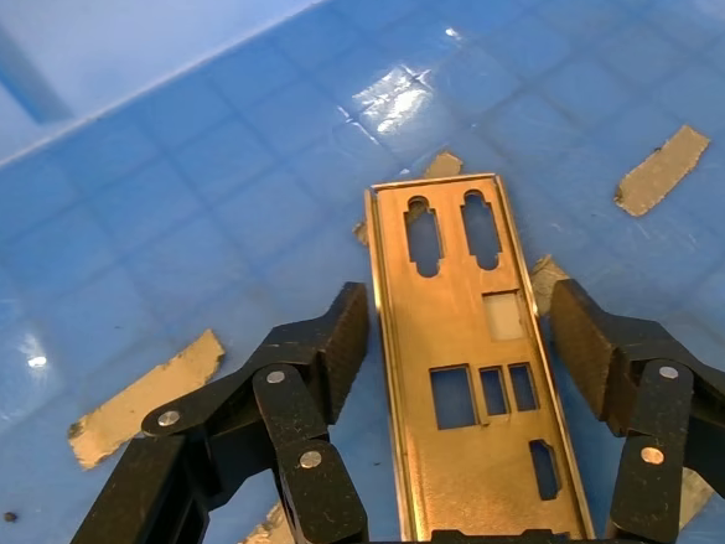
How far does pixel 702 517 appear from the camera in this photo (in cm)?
12.7

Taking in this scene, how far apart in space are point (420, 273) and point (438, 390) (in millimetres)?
38

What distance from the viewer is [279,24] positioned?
23.8 cm

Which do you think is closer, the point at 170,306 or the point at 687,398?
the point at 687,398

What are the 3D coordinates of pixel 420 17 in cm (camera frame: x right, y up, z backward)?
(2.5, 10.7, -22.6)

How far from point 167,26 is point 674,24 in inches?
8.01

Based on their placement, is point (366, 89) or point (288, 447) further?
point (366, 89)

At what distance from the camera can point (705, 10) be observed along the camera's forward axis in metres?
0.206

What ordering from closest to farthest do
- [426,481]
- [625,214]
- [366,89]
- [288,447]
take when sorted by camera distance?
[288,447], [426,481], [625,214], [366,89]

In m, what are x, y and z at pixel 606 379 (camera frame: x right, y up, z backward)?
(0.057, -0.025, -0.120)

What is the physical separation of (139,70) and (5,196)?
2.74 inches

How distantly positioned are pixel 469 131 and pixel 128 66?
0.139 metres

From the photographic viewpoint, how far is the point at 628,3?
21.3 cm

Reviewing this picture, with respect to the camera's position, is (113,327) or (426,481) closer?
(426,481)

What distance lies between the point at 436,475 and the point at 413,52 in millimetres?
161

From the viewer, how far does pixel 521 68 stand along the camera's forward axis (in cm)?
20.4

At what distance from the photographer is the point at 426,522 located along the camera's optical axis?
0.139 metres

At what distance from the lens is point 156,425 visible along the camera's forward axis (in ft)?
0.344

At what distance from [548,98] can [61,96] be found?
18.7 centimetres

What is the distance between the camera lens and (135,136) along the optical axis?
0.722 feet

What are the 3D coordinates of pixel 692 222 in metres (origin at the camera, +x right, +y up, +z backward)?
(0.107, 0.016, -0.164)

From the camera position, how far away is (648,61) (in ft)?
0.646

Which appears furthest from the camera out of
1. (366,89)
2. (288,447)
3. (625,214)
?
(366,89)
